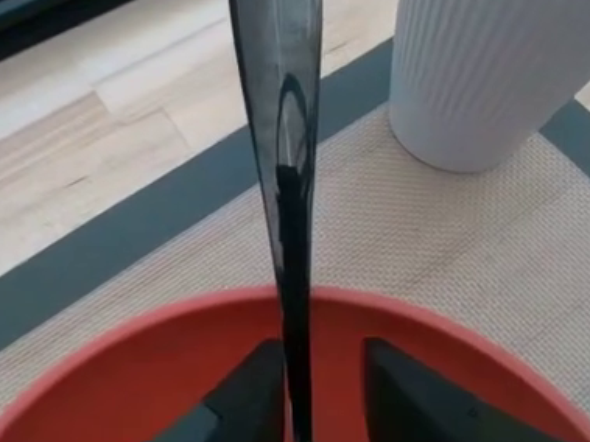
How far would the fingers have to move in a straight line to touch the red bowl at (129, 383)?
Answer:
The gap from the gripper tips to the red bowl at (129, 383) is around 0.046 m.
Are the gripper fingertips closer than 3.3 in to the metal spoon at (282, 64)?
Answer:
Yes.
